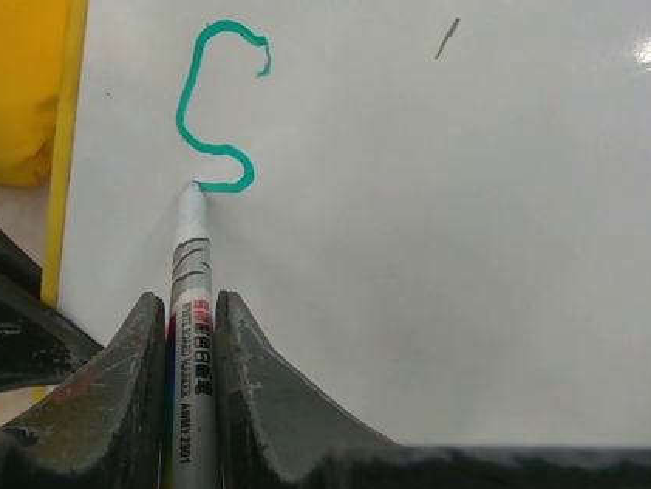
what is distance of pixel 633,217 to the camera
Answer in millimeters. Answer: The depth is 192 mm.
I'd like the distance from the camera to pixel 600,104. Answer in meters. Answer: Depth: 0.179 m.
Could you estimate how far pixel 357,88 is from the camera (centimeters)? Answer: About 18.4 cm.
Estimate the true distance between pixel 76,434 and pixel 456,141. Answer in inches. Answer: About 5.6 in.
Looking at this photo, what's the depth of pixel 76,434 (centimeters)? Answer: It's roughly 7.1 cm from the lens.
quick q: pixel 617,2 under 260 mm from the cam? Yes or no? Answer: yes
